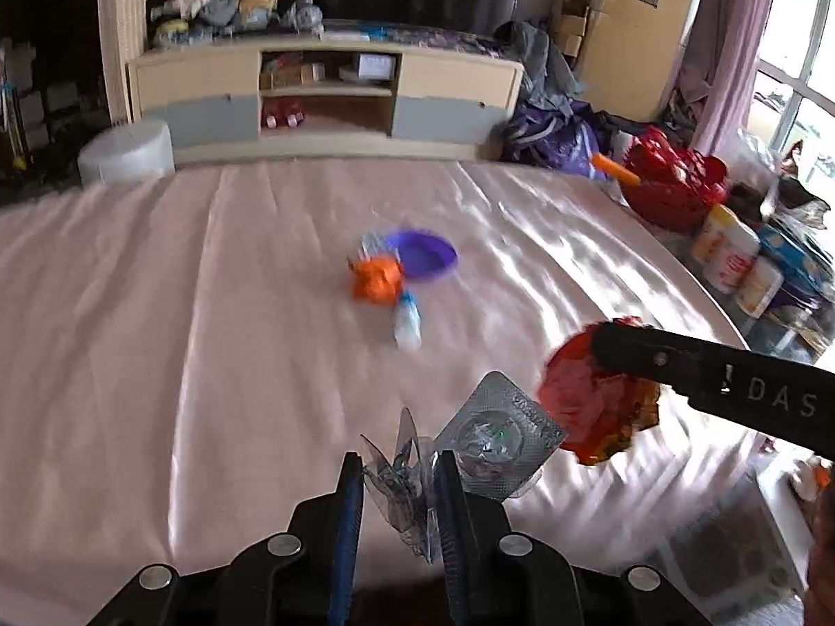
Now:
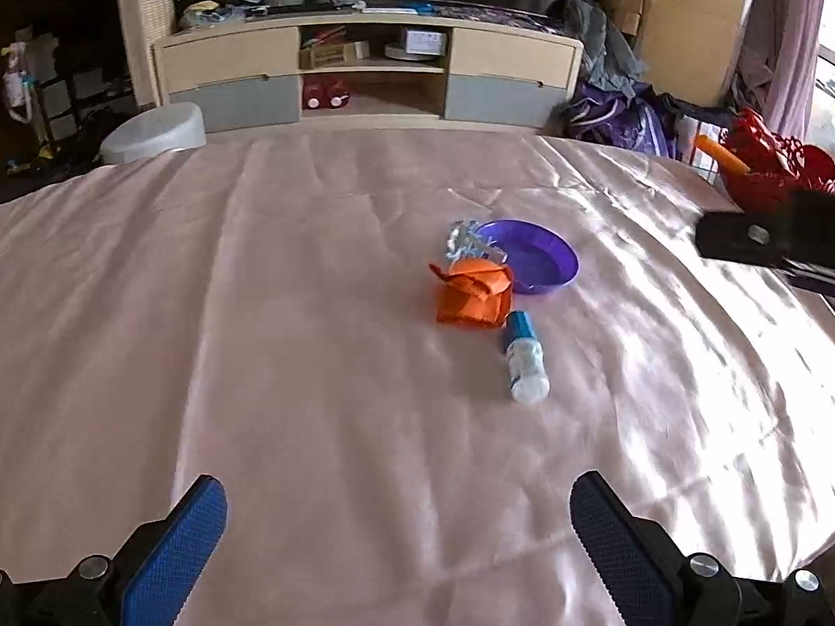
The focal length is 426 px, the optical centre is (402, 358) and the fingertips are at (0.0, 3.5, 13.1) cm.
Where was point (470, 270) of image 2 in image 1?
[373, 265]
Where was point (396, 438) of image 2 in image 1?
[320, 368]
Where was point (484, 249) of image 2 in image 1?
[386, 251]
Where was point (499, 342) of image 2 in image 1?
[392, 310]
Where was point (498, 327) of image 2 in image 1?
[392, 302]
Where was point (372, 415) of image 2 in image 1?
[306, 354]
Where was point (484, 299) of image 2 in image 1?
[382, 284]
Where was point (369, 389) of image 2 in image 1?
[305, 339]
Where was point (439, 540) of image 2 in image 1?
[345, 424]
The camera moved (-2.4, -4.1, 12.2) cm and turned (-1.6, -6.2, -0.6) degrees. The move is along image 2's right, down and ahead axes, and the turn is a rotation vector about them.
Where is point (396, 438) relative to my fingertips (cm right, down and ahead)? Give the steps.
In image 1: (320, 368)
Lens distortion: small
Without the rotation = (320, 368) rotated by (1.6, 6.2, 0.6) degrees = (367, 355)
Disparity in y = 355 − 438 = -83 px
Pixels from centre = 355 − 358 = -3 px
Depth = (focal length × move down − pixels from centre × move ahead) ÷ disparity = (426 × (-4.1) − (-3) × 12.2) ÷ (-83) = (-1746.6 − (-36.6)) ÷ (-83) = -1710 ÷ (-83) = 20.6 cm
Right of the camera = (x − centre x) × depth ÷ focal length = (396 − 402) × 20.6 ÷ 426 = -0.3 cm
Down from the camera = (y − centre y) × depth ÷ focal length = (438 − 358) × 20.6 ÷ 426 = 3.9 cm
Offset = (right, down, depth) − fingertips = (-0.3, 3.9, 20.6) − (0.0, 3.5, 13.1) = (-0.3, 0.4, 7.5) cm
Between the fingers? no
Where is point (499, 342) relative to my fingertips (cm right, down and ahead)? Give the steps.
In image 1: (392, 310)
Lens distortion: small
Without the rotation = (392, 310) rotated by (1.6, 6.2, 0.6) degrees = (439, 298)
Disparity in x = 439 − 499 = -60 px
Pixels from centre = 439 − 402 = 37 px
Depth = (focal length × move right − pixels from centre × move ahead) ÷ disparity = (426 × (-2.4) − 37 × 12.2) ÷ (-60) = (-1022.4 − 451.4) ÷ (-60) = -1473.8 ÷ (-60) = 24.6 cm
Right of the camera = (x − centre x) × depth ÷ focal length = (499 − 402) × 24.6 ÷ 426 = 5.6 cm
Down from the camera = (y − centre y) × depth ÷ focal length = (342 − 358) × 24.6 ÷ 426 = -0.9 cm
Offset = (right, down, depth) − fingertips = (5.6, -0.9, 24.6) − (0.0, 3.5, 13.1) = (5.6, -4.4, 11.5) cm
Between the fingers? no
